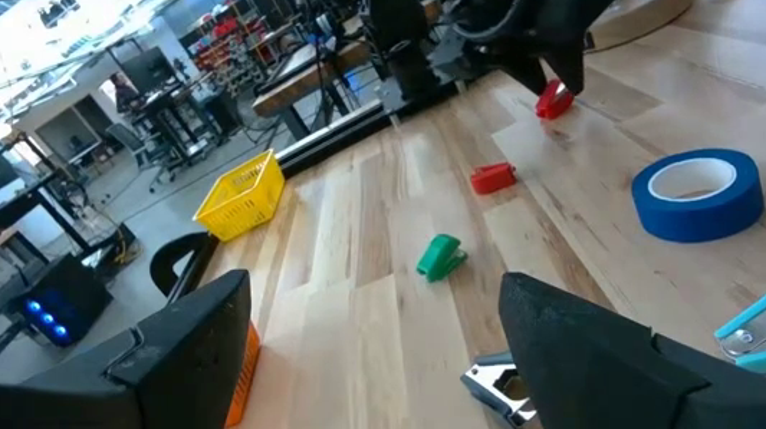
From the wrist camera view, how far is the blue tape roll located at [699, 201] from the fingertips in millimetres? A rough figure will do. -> 230
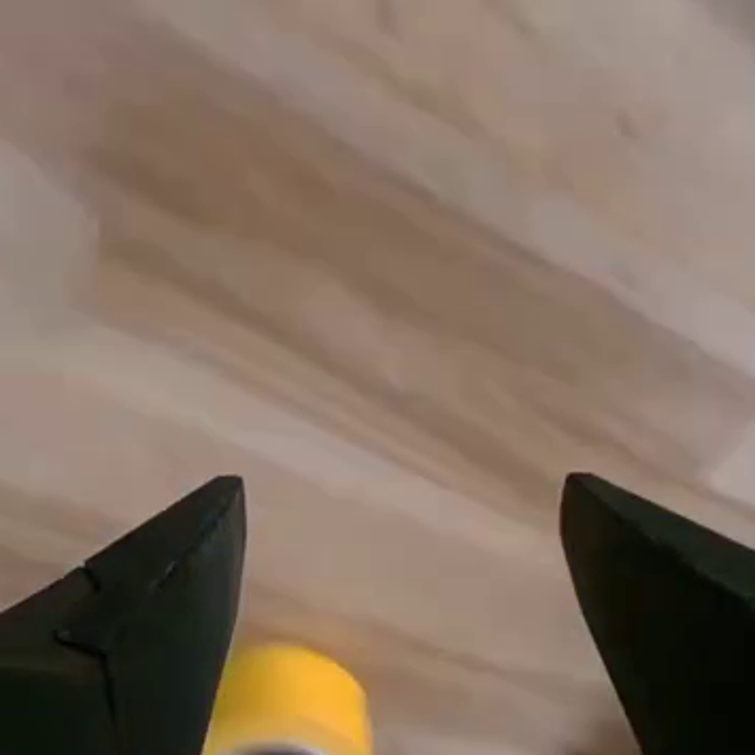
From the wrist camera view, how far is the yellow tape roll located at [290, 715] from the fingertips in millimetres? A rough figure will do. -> 114
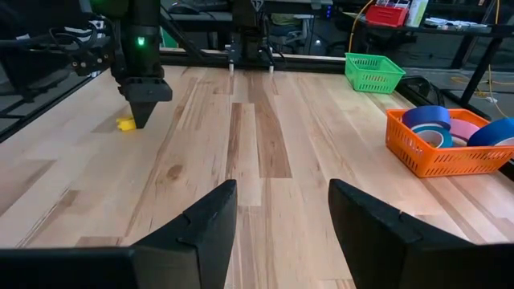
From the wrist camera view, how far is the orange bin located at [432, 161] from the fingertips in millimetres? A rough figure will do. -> 309
